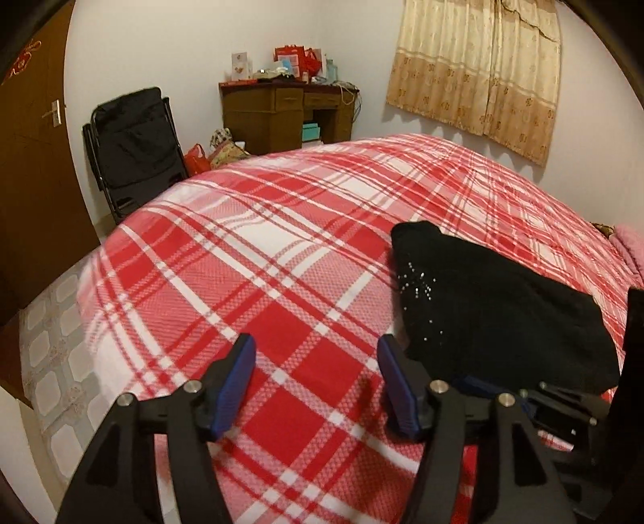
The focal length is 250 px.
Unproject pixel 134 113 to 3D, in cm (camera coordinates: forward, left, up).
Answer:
(96.7, 111.8, 99.7)

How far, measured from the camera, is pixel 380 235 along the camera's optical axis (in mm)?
218

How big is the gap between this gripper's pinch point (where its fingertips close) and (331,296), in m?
0.035

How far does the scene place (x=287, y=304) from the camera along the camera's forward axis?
0.485 ft

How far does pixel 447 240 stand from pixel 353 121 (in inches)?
97.70

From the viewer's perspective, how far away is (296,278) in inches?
6.41

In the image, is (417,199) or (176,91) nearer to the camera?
(417,199)

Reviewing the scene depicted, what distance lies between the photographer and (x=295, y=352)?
128 mm

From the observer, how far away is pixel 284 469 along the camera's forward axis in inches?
3.42

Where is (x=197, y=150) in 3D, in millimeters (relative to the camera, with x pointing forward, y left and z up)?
(1377, 797, 839)

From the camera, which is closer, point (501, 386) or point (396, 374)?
point (396, 374)

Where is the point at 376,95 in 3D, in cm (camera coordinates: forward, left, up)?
(184.7, -59.4, 171.5)

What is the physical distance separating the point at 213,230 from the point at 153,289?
0.071 meters

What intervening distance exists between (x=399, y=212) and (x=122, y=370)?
0.954 feet

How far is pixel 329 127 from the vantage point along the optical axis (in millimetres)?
1949

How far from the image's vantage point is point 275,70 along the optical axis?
1387mm

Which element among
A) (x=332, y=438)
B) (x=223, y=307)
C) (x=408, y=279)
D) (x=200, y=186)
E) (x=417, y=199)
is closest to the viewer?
(x=332, y=438)

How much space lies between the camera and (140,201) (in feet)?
3.740

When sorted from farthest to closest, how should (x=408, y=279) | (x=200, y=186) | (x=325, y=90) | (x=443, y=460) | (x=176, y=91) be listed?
(x=325, y=90), (x=176, y=91), (x=200, y=186), (x=408, y=279), (x=443, y=460)

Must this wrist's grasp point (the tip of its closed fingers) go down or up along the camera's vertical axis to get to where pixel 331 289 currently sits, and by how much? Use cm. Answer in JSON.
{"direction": "up", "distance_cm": 2.5}

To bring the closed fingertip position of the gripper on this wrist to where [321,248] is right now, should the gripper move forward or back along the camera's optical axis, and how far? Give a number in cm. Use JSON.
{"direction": "forward", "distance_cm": 5.5}

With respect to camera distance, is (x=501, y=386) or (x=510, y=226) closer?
(x=501, y=386)

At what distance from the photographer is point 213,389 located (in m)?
0.076

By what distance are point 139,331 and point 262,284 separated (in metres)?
0.086

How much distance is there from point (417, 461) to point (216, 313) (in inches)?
5.56

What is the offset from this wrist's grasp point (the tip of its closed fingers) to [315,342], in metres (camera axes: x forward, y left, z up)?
(0.004, -0.001, -0.003)

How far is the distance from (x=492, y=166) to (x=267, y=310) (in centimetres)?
109.7
